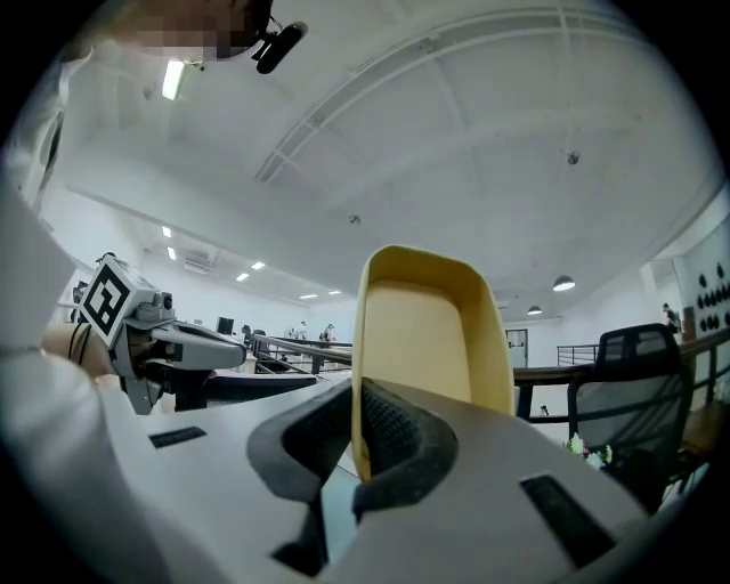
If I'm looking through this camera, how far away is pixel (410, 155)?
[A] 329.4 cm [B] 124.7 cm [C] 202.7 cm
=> C
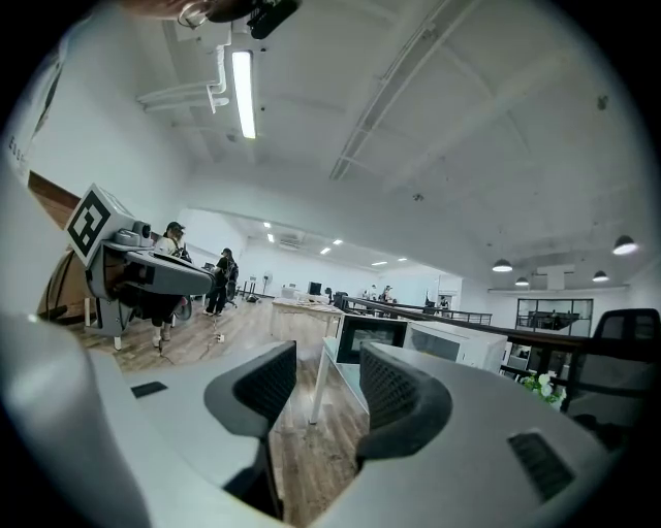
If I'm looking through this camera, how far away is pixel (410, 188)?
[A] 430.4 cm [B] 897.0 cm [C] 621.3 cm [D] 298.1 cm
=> D
